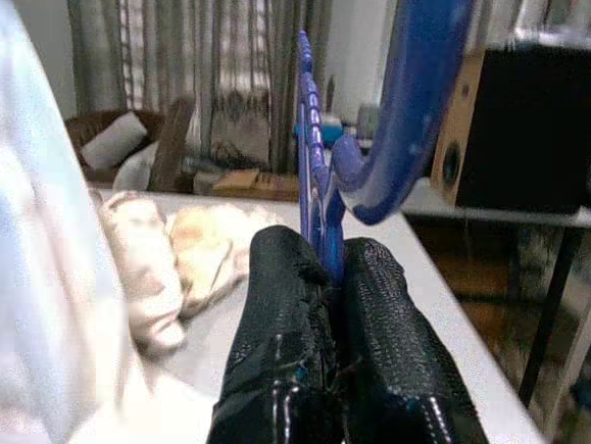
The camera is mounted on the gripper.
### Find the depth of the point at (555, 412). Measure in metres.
I'd say 1.059 metres.

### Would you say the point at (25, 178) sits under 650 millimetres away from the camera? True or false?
True.

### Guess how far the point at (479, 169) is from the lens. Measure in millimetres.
About 911 millimetres from the camera.

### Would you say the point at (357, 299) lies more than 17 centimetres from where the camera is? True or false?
False.

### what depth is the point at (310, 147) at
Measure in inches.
About 4.6 inches from the camera.

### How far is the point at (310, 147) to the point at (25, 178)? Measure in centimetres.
It's about 24.4 centimetres.

